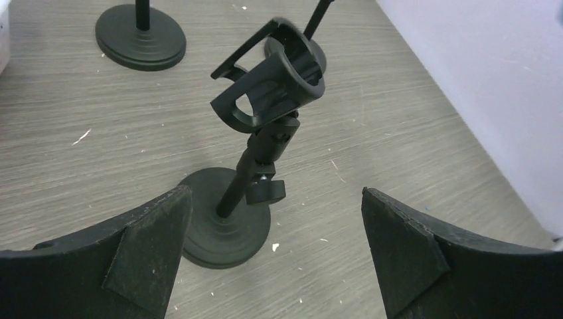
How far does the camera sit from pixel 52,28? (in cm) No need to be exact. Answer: About 35 cm.
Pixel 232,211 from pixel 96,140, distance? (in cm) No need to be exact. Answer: About 17 cm.
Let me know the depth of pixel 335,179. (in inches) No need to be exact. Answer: About 16 in.
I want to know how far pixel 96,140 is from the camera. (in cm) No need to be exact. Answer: About 31 cm.
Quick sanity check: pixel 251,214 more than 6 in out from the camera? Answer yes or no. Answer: Yes.
